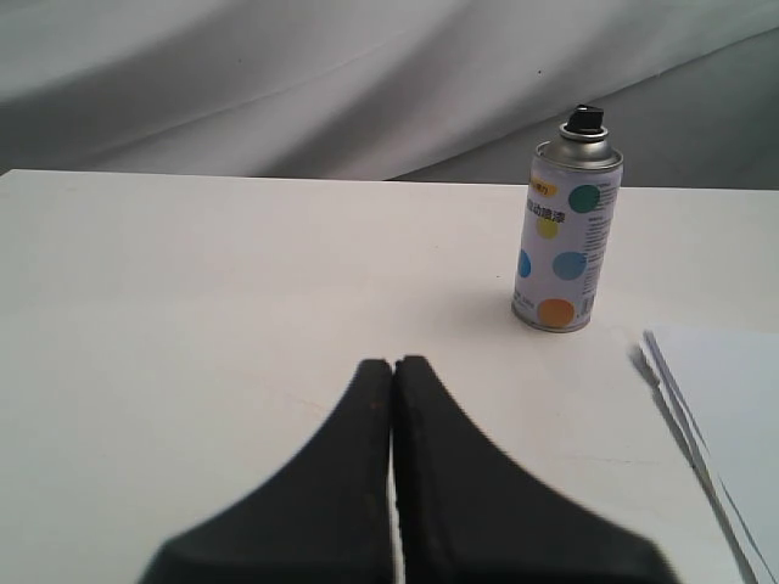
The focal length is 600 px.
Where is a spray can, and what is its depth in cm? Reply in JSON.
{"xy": [577, 167], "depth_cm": 39.0}
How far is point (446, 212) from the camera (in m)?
0.635
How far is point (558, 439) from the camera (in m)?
0.358
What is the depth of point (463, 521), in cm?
6.5
